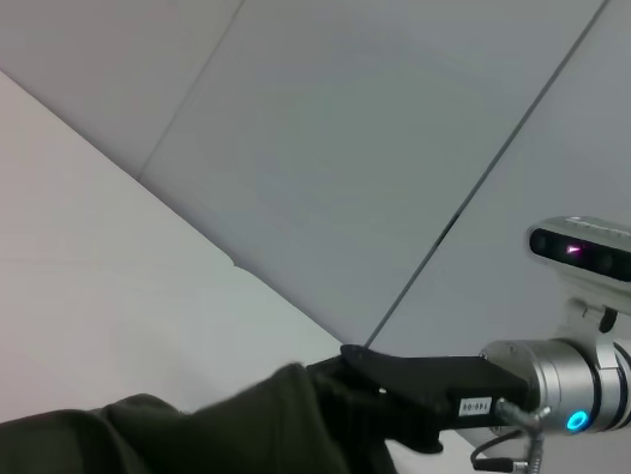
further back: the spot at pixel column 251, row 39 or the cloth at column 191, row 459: spot at pixel column 251, row 39
